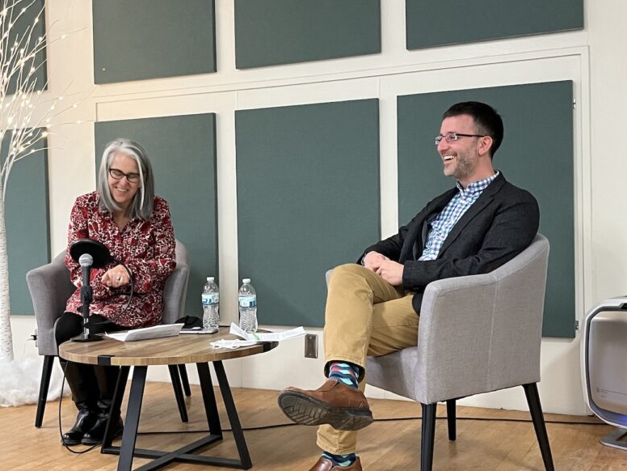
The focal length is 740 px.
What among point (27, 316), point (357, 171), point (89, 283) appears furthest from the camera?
point (27, 316)

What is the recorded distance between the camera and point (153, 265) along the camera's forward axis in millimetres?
3439

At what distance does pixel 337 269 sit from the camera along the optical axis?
2.70 meters

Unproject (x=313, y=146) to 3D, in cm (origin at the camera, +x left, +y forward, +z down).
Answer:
(0, 404, -48)

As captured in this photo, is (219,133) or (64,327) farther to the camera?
(219,133)

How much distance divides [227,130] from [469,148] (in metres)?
1.76

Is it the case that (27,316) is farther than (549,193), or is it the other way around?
(27,316)

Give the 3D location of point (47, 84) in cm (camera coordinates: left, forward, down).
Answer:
(169, 468, -96)

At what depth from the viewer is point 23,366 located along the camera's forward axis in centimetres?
408

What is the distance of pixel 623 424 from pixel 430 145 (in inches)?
62.2

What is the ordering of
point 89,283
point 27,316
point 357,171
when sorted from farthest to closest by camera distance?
point 27,316, point 357,171, point 89,283

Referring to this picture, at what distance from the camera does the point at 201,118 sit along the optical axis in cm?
427

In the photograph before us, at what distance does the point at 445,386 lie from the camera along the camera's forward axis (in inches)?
97.4

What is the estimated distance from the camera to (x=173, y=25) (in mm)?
4354

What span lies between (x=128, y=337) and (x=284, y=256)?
140cm

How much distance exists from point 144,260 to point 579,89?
7.19 feet

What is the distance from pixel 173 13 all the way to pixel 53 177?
4.21 feet

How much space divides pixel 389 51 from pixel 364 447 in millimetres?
2016

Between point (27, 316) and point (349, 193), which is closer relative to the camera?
point (349, 193)

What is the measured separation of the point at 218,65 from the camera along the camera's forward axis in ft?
14.1

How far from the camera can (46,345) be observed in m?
3.42

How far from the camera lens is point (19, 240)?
4.70 m

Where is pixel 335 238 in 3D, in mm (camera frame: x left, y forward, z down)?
(-119, 3996, 15)
